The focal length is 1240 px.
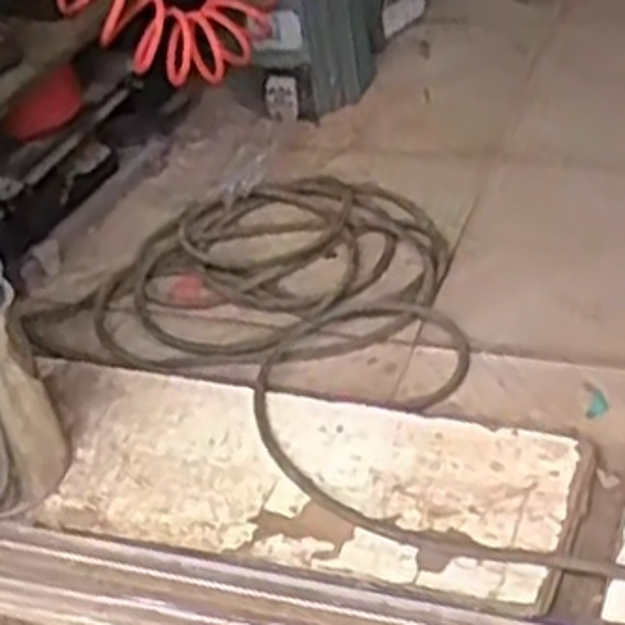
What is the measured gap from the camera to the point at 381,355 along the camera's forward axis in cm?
126.1

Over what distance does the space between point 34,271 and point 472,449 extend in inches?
23.13

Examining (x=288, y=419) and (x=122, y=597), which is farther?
(x=288, y=419)

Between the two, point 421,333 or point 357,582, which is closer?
point 357,582

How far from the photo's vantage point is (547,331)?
1.273 meters

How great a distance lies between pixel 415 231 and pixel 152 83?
0.414 meters

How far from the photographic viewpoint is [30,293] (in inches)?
55.50

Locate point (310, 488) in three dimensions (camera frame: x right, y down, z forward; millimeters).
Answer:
(-2, 156, 1093)

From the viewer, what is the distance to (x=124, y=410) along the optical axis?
3.922 feet

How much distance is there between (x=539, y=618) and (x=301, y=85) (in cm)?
95.5

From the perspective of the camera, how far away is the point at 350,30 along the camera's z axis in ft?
5.780

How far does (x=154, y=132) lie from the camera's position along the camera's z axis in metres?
1.668

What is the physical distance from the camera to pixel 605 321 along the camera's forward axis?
4.216ft

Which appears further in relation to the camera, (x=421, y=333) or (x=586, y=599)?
(x=421, y=333)

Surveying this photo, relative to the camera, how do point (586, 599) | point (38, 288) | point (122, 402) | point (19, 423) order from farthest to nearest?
1. point (38, 288)
2. point (122, 402)
3. point (19, 423)
4. point (586, 599)

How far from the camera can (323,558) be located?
3.321ft

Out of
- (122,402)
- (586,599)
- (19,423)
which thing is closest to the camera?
(586,599)

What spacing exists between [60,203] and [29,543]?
0.553 m

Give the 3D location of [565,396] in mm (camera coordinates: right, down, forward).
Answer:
(242, 80, 1171)

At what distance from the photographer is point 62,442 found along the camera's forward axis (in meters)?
1.162

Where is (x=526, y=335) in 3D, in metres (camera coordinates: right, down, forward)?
(0.219, 0.023, 1.264)

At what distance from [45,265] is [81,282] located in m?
0.044

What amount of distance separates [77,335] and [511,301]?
1.496 feet
